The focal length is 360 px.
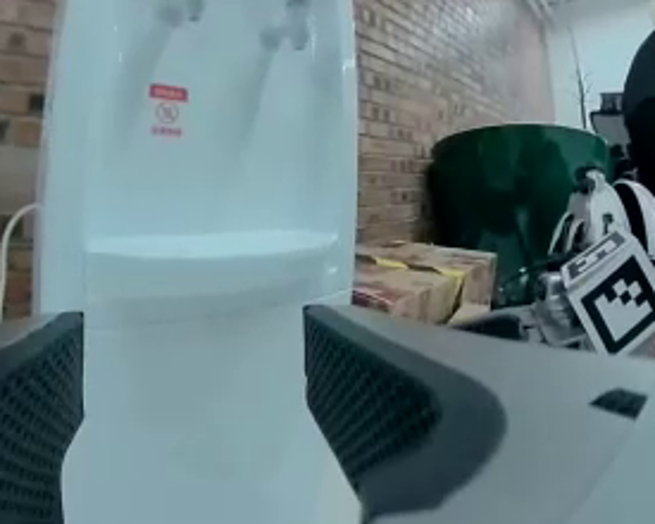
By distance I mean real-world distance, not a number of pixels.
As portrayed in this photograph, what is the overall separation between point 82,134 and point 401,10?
1.572 meters

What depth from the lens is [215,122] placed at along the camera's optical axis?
282mm

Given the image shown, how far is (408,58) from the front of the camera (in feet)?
4.574

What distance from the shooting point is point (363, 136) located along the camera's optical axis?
4.003 ft

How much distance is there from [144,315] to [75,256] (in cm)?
6.6

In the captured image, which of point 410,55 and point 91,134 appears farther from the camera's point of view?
point 410,55

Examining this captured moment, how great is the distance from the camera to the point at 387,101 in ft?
4.286

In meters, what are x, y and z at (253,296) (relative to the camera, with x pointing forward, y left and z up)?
(0.301, 0.058, -0.029)

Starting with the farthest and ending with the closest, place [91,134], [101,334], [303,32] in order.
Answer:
[303,32] > [101,334] > [91,134]

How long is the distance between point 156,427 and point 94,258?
16.9 cm

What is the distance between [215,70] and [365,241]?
1.078 meters

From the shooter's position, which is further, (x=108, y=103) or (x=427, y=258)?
(x=427, y=258)

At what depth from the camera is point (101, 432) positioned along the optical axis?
257 mm

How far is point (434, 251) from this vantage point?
3.714 ft

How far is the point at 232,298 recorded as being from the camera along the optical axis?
0.285m

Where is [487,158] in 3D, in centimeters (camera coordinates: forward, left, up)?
(129.1, -58.4, 33.4)

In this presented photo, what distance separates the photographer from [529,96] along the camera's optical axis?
310.5 centimetres

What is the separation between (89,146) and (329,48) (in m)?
0.263

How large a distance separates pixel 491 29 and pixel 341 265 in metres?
2.719

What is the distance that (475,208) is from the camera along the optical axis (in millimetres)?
1440

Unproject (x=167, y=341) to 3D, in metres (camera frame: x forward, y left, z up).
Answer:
(0.269, 0.117, -0.067)

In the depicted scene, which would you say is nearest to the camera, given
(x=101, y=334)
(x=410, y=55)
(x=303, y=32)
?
(x=101, y=334)

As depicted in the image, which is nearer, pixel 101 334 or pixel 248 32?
pixel 101 334
